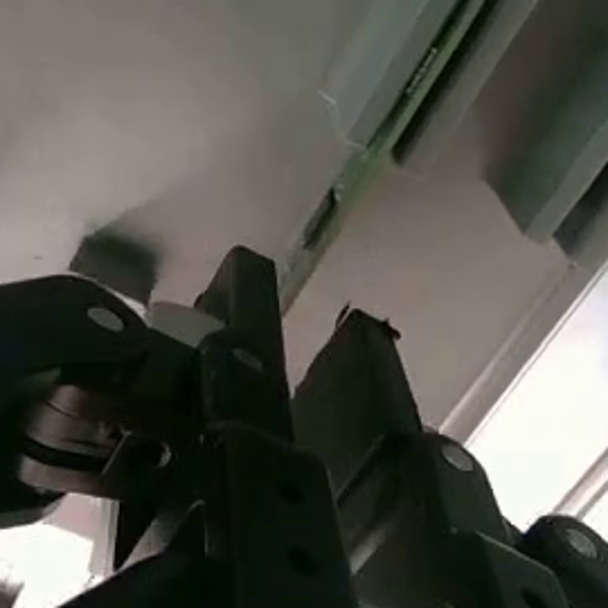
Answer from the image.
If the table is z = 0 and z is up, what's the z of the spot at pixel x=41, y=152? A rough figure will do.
0 centimeters
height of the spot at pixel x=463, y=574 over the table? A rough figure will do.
10 centimeters
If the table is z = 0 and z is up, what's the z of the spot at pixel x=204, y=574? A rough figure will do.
11 centimeters
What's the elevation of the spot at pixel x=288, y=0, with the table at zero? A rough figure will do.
0 centimeters
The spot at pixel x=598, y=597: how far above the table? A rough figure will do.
9 centimeters
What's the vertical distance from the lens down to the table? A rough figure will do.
17 centimeters
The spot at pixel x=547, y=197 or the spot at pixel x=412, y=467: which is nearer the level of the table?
The spot at pixel x=547, y=197
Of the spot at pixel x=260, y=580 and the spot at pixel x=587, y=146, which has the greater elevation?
The spot at pixel x=260, y=580
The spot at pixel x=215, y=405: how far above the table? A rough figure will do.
8 centimeters
